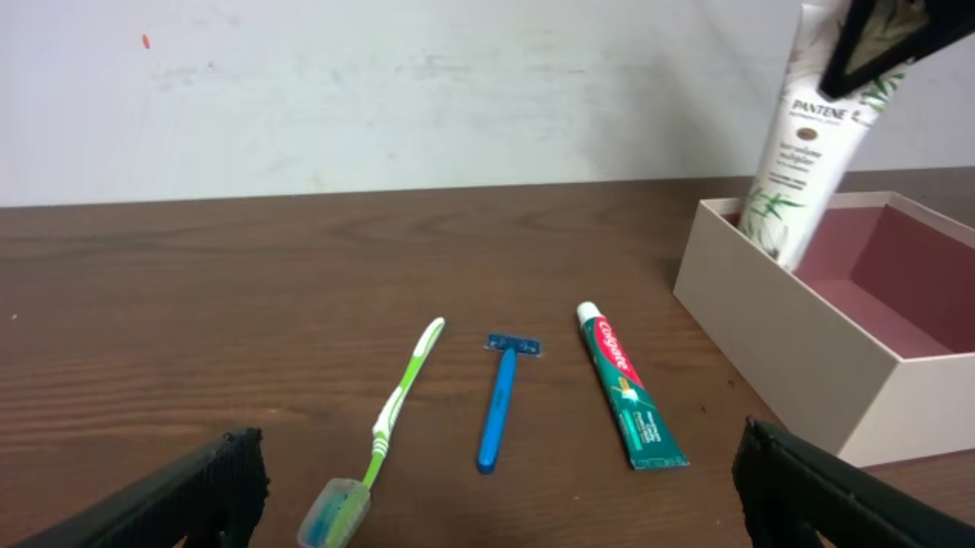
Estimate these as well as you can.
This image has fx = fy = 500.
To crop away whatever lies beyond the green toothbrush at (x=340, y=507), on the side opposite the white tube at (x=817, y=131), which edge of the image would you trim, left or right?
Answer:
left
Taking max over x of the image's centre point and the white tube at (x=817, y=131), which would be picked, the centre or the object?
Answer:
the object
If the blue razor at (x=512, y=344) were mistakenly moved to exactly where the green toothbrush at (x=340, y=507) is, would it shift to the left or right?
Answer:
left
